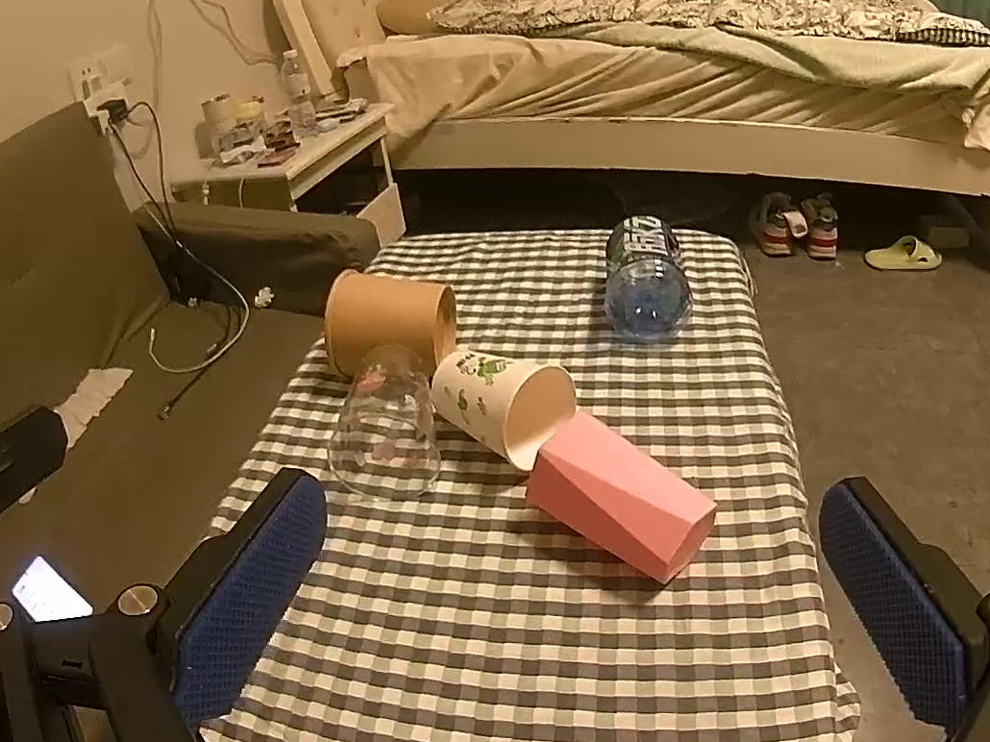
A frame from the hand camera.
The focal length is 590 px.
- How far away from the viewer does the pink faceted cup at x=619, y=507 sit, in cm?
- Roughly 29.9 cm.
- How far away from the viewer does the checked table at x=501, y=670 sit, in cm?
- Roughly 26.8 cm.
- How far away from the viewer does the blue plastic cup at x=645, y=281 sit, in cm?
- Roughly 47.4 cm.
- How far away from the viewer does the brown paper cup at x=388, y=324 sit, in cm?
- Roughly 42.6 cm.
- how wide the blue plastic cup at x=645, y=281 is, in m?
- Roughly 0.066 m.
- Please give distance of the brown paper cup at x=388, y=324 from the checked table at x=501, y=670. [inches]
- Roughly 10.2 in.
